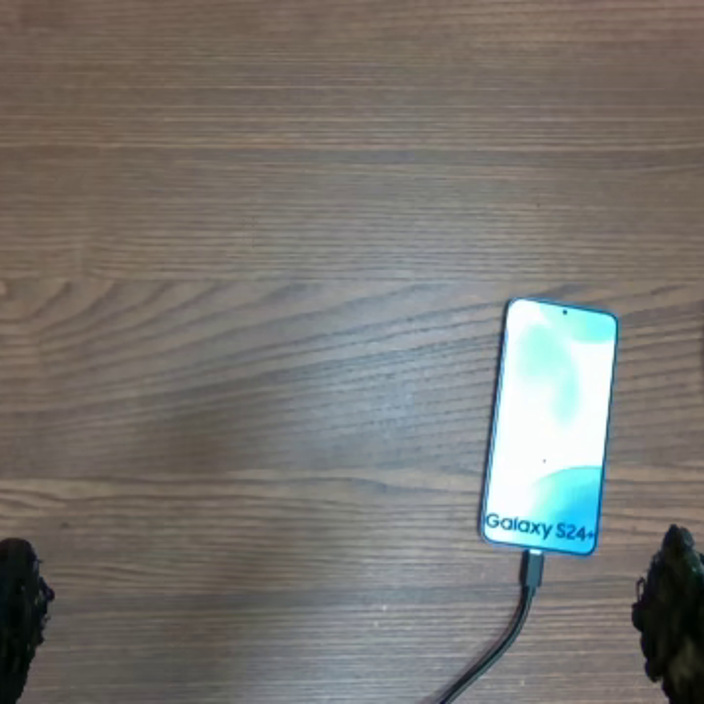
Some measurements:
Prompt: Robot, how far are your fingertips from the phone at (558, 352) in centimeters? Format: JSON
Response: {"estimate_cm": 34.6}

